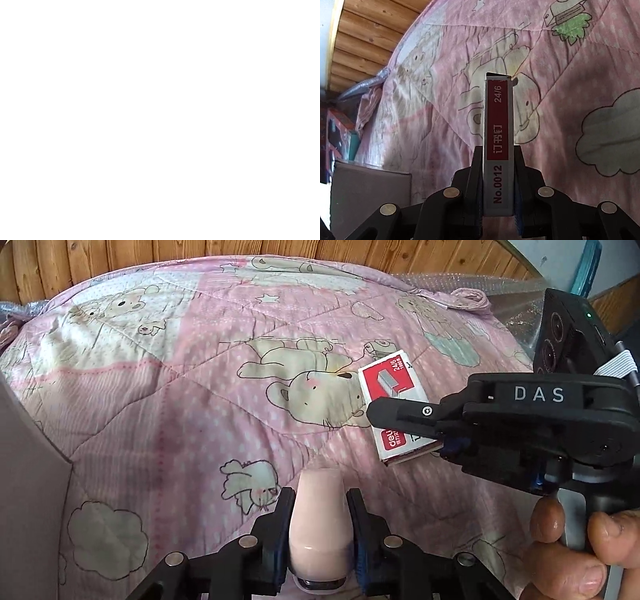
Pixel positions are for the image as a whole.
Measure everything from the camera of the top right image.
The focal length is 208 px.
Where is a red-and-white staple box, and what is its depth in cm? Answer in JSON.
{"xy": [497, 118], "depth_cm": 10.2}
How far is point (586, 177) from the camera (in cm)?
10.5
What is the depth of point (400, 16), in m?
0.43
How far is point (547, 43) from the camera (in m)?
0.16
